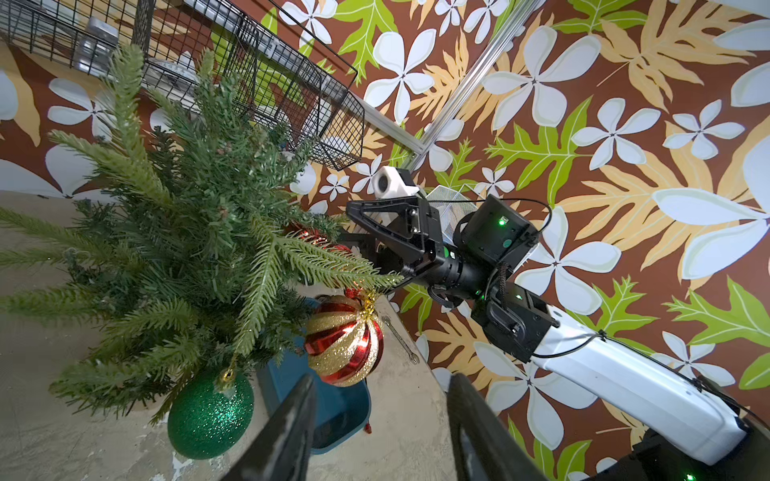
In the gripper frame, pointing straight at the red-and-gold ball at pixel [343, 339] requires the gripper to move down.
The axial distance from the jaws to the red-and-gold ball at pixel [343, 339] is 10 cm.
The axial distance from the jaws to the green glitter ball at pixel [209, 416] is 5 cm.
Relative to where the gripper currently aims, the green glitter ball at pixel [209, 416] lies 12 cm to the left and 10 cm down.
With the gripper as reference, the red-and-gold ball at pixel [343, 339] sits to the left.
